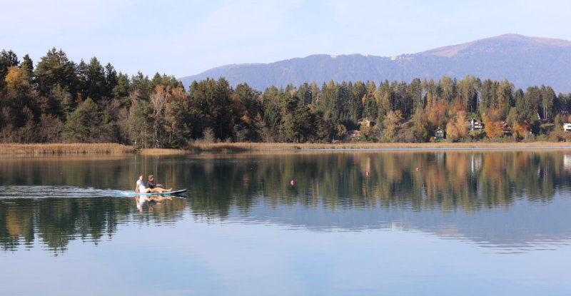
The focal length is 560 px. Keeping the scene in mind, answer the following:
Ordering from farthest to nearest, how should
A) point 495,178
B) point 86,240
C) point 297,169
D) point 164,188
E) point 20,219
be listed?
point 297,169 > point 495,178 > point 164,188 > point 20,219 > point 86,240

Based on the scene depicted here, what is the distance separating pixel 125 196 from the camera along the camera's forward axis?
112 ft

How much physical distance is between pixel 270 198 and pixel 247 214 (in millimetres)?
6084

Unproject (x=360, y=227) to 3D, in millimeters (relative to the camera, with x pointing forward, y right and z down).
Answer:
(22422, 2995, 3179)

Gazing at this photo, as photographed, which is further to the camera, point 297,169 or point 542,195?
point 297,169

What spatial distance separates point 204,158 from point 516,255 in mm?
64267

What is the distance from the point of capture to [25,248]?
60.8 feet

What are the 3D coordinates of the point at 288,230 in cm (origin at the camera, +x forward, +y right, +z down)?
(2200, 13, 323)

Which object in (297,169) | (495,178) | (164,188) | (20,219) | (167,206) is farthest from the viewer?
(297,169)

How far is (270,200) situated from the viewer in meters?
31.1

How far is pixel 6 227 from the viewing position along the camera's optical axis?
22562 millimetres

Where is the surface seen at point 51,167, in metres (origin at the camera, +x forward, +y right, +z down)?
(55.75, -23.11, 1.98)

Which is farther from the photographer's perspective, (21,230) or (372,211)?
(372,211)

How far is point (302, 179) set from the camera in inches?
1748

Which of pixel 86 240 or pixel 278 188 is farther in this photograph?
pixel 278 188

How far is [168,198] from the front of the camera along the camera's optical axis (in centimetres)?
3331

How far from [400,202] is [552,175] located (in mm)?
23784

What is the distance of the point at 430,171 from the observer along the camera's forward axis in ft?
171

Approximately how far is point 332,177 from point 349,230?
23.8 metres

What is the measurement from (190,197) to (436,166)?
3450 centimetres

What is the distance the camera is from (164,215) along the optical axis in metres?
26.4

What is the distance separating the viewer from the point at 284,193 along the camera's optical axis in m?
34.7

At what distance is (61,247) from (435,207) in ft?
57.9
